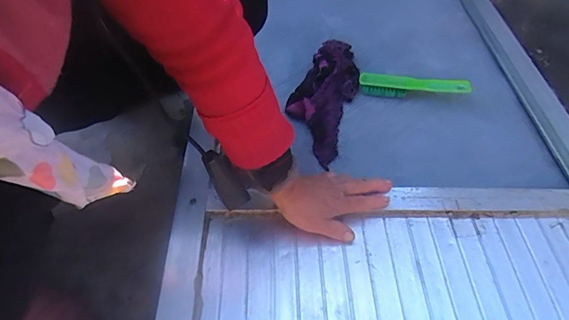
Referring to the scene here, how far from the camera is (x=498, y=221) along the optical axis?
21.10 inches

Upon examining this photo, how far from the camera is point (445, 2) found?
104.4 cm

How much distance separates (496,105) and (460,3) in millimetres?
367

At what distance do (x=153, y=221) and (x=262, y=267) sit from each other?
206 mm

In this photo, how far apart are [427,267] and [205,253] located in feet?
0.875

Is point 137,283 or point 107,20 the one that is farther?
point 137,283

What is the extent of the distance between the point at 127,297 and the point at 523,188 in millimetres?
559

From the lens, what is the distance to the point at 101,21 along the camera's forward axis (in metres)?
0.324

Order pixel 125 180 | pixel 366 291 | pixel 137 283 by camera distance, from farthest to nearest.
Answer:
pixel 137 283 → pixel 366 291 → pixel 125 180

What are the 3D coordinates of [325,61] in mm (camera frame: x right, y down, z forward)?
(75, -182, 755)

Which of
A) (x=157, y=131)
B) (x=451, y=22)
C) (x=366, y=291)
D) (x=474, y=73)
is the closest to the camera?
(x=366, y=291)

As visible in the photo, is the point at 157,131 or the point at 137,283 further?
the point at 157,131

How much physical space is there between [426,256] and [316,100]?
330 millimetres

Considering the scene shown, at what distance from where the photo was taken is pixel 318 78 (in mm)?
744

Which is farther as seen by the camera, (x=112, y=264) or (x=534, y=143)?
(x=534, y=143)

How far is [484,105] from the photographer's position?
0.772 meters

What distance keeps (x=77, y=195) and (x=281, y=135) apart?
226mm

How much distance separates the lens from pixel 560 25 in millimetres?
980

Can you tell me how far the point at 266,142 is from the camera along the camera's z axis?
1.363 feet

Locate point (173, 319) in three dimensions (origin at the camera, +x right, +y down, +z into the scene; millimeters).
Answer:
(-119, 171, 437)

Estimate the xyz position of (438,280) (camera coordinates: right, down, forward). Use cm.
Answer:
(18.0, 14.1, 47.7)

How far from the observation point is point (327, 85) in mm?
737

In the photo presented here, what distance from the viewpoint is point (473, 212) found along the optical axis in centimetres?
53.8
